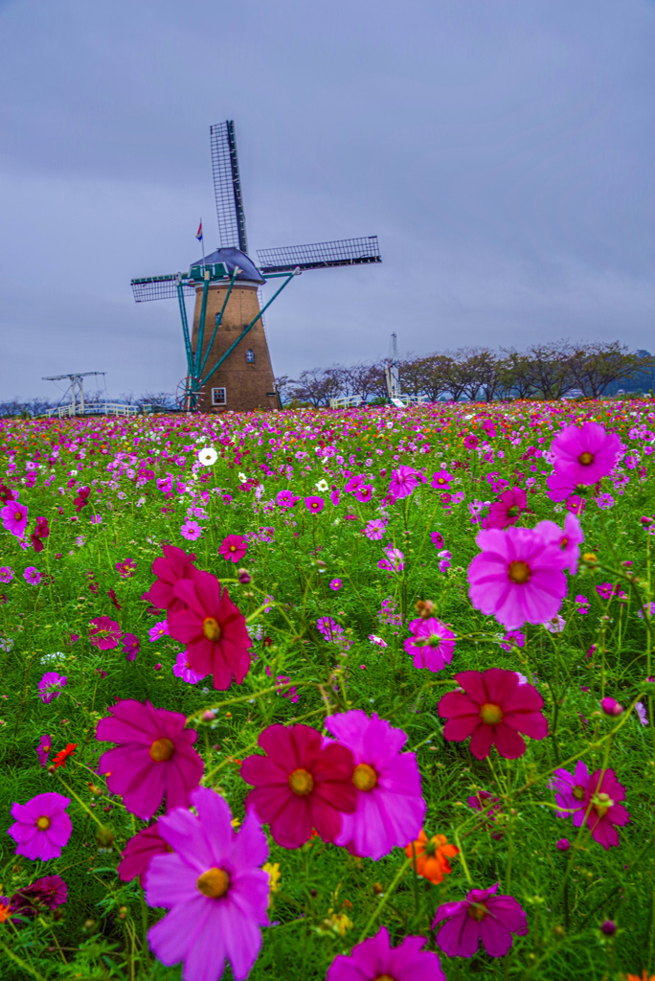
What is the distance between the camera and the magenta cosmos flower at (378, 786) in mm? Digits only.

389

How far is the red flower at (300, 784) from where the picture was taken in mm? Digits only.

376

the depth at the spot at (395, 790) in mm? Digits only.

382

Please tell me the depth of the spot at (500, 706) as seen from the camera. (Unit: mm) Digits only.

459

